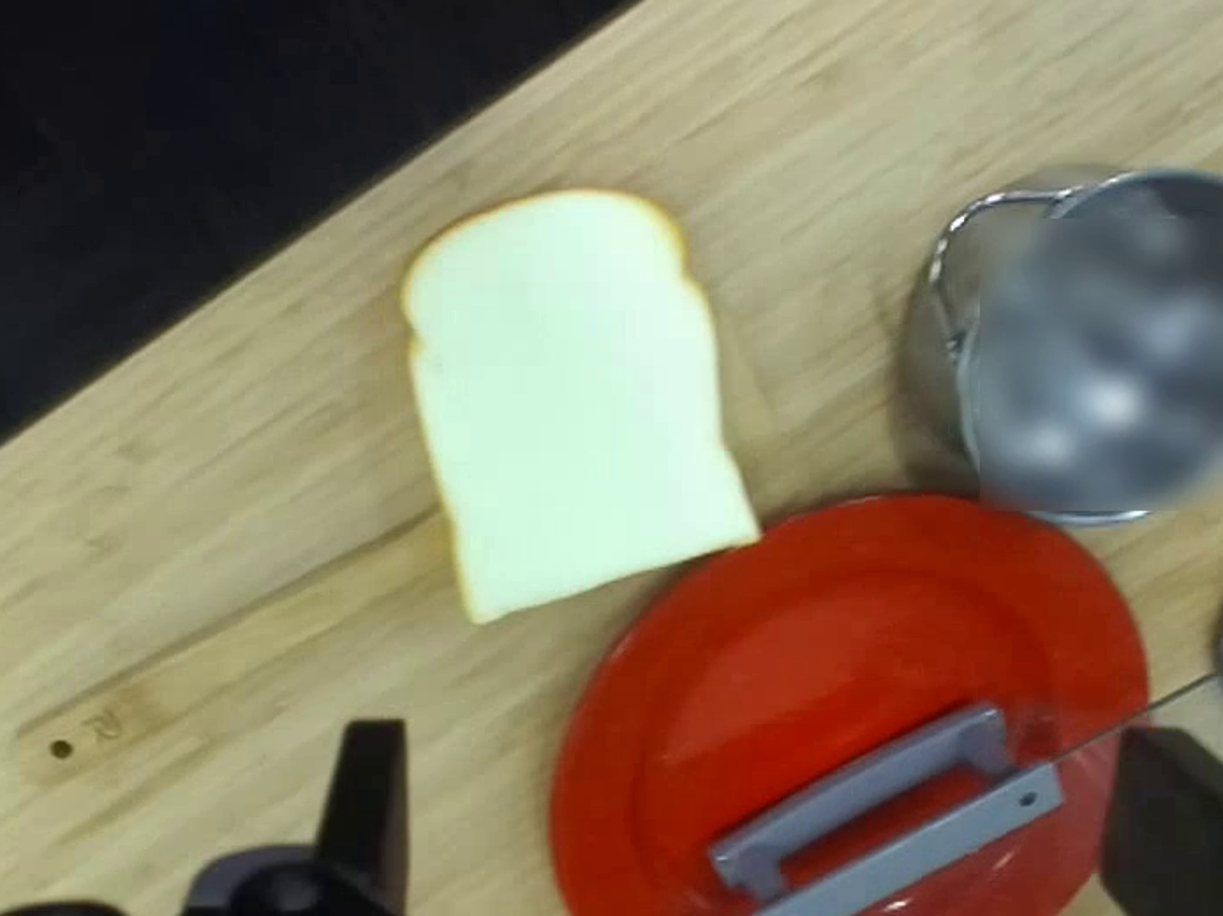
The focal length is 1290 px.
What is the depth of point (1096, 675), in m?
0.544
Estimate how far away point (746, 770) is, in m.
0.547
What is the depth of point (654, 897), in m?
0.553
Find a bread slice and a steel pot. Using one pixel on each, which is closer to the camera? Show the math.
Bread slice: pixel (554, 303), depth ≈ 43.1 cm
Steel pot: pixel (1111, 286), depth ≈ 47.5 cm
Comparison: 43.1 < 47.5
Answer: bread slice
